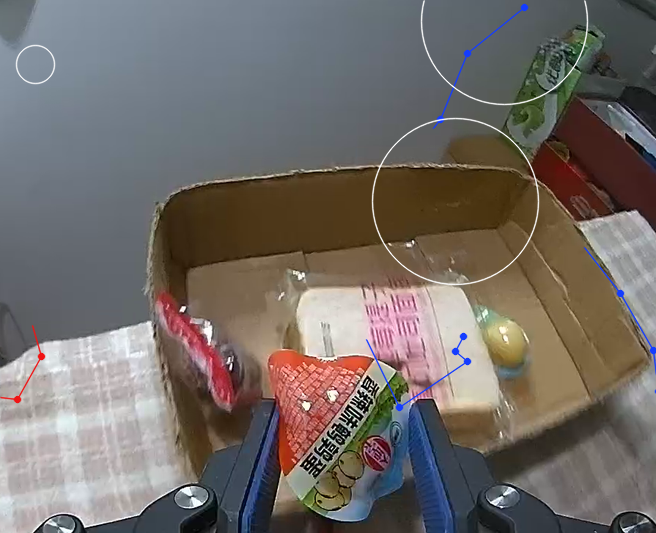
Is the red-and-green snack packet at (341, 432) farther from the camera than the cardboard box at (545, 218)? No.
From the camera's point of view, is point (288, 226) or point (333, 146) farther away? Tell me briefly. Looking at point (333, 146) and point (288, 226), the one further back is point (333, 146).
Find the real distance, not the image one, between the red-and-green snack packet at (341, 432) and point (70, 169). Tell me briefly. Measured in 3D, the distance from the red-and-green snack packet at (341, 432) to point (70, 169) is 62.1 centimeters.
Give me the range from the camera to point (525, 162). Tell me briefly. Looking through the camera, point (525, 162) is about 87.1 centimeters away.
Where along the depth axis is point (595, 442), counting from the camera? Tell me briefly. Relative to the camera, point (595, 442) sits at a depth of 24.1 centimeters.
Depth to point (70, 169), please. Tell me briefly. The depth of point (70, 169) is 56.7 centimeters.
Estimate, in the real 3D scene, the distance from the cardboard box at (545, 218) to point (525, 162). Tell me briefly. The segment joining the cardboard box at (545, 218) and point (525, 162) has a length of 66.0 centimeters.
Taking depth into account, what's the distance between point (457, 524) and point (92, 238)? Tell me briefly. The distance from point (457, 524) to point (92, 238) is 74.1 centimeters.
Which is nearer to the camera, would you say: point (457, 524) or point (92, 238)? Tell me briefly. In the comparison between point (457, 524) and point (92, 238), the closer to the camera is point (457, 524).
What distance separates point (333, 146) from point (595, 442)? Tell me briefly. The 3D distance between point (333, 146) and point (595, 442) comes to 63.3 centimeters.
